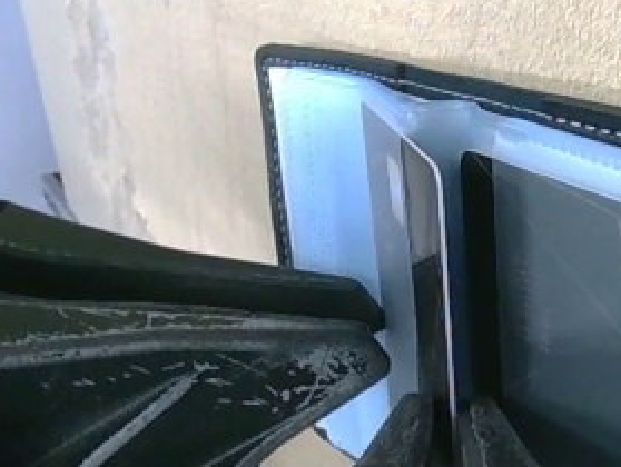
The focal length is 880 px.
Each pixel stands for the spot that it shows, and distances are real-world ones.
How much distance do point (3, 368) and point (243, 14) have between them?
0.394 feet

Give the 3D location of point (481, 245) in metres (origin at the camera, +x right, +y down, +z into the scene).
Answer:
(0.027, 0.002, 0.138)

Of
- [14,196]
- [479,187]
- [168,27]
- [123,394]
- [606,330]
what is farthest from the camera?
[14,196]

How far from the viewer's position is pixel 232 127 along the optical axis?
10.56 inches

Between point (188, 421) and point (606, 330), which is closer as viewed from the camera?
point (606, 330)

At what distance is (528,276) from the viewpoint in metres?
0.13

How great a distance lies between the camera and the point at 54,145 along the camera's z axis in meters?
0.64

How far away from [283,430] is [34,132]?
0.54m

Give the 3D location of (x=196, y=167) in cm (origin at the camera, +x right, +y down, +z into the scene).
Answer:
(-3.8, -2.2, 31.7)

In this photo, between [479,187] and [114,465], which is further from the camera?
[114,465]

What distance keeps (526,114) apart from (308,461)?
187 millimetres

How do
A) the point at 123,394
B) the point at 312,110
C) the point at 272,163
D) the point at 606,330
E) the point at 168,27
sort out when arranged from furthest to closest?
the point at 168,27
the point at 272,163
the point at 312,110
the point at 123,394
the point at 606,330

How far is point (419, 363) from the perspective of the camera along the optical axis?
0.16 metres

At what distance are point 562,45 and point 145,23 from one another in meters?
0.23

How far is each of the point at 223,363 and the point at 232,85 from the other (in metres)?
0.12

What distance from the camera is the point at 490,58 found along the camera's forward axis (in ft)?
0.46

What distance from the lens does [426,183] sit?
0.14 m

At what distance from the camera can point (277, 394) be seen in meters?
0.17

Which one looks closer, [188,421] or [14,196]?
[188,421]

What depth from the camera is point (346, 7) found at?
0.597 feet

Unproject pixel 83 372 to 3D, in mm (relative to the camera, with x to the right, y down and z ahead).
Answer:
(-40, 25, 161)

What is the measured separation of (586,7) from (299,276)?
8.4 centimetres

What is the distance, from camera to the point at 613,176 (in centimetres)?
10.7
